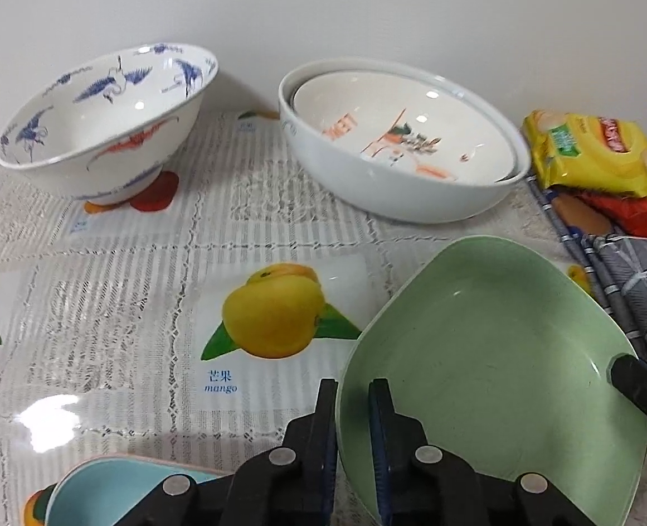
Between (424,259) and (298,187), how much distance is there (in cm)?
11.0

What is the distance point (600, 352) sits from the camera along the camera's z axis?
0.438 ft

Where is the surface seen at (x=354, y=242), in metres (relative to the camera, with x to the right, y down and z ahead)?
(0.021, -0.014, 0.231)

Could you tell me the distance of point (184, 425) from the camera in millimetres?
147

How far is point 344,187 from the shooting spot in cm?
21.4

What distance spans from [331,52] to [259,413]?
0.31m

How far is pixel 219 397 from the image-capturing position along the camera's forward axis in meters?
0.16

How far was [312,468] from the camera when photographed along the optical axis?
0.07 m

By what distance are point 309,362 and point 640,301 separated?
0.852 feet

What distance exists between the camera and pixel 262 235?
226 mm

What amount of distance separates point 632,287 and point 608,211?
6.26 inches

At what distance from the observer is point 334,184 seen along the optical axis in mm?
216

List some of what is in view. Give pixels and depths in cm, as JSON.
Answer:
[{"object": "table", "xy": [107, 271], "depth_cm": 19.5}, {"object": "light blue plate", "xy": [102, 506], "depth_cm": 10.5}, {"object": "large white bowl", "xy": [387, 182], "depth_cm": 19.1}, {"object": "green plate", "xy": [492, 361], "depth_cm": 14.4}]

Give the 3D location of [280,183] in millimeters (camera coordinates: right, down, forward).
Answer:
(-34, -62, 261)

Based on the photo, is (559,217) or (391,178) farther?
(559,217)

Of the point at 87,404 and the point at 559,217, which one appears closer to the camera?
the point at 87,404

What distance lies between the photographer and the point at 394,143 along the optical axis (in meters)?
0.30

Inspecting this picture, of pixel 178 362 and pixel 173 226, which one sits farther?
pixel 173 226
